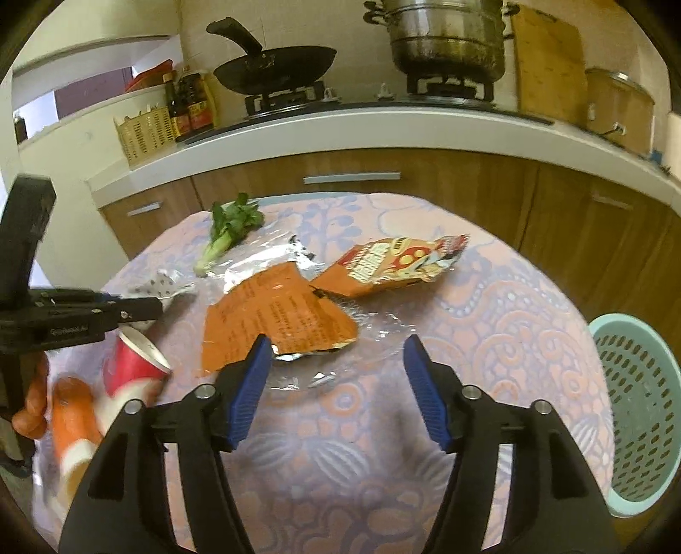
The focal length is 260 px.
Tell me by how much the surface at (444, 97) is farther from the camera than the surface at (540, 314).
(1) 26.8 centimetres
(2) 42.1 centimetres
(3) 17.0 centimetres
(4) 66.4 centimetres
(1)

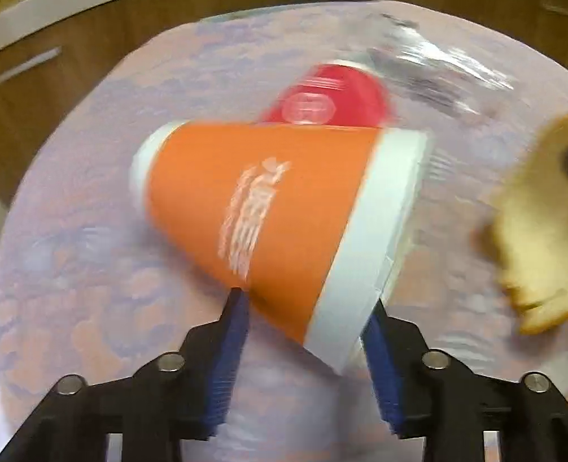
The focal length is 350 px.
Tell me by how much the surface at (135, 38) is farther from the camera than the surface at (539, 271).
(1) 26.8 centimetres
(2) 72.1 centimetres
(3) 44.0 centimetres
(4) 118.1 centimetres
(1)

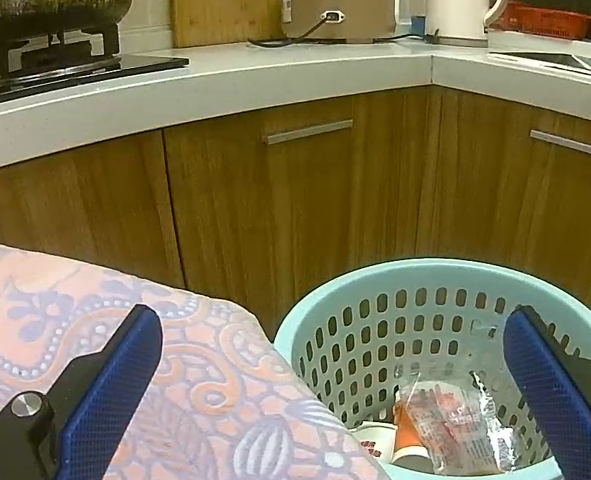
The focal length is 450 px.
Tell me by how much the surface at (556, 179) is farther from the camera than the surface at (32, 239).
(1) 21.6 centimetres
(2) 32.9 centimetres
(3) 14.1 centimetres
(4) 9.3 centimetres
(3)

